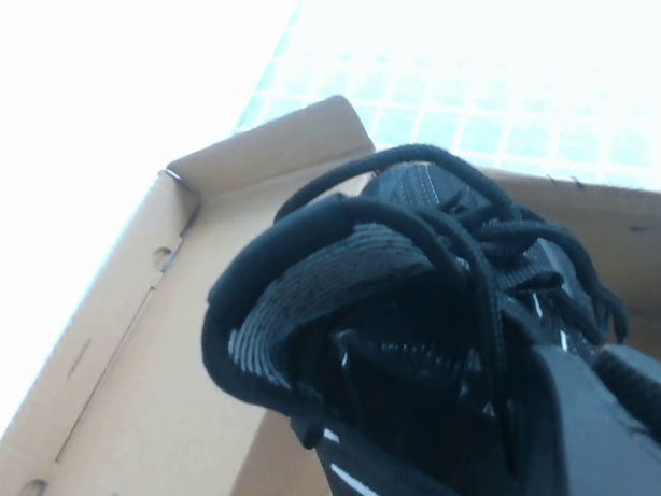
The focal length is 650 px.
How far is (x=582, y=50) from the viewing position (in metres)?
0.579

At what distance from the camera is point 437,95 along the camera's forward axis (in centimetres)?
59.7

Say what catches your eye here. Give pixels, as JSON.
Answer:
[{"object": "shoe", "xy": [421, 299]}]

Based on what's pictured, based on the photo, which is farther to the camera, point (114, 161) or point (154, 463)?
point (114, 161)

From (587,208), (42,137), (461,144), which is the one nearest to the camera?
(587,208)

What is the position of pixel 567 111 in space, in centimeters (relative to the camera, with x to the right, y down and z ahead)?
(19.7, -11.4, 54.9)

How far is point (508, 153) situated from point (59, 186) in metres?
0.346

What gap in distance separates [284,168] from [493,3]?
316 mm

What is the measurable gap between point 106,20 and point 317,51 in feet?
0.828

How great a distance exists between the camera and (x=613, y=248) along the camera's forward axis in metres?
0.385

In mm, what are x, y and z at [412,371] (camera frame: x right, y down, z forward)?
(17, 25, 132)

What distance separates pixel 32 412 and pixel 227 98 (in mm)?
329

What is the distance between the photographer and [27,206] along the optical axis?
43.0 cm

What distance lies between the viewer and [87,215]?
0.482 metres

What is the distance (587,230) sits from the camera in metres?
0.380

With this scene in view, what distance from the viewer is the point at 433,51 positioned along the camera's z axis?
2.060 feet

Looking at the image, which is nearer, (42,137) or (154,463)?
(154,463)

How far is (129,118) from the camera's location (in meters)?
0.508
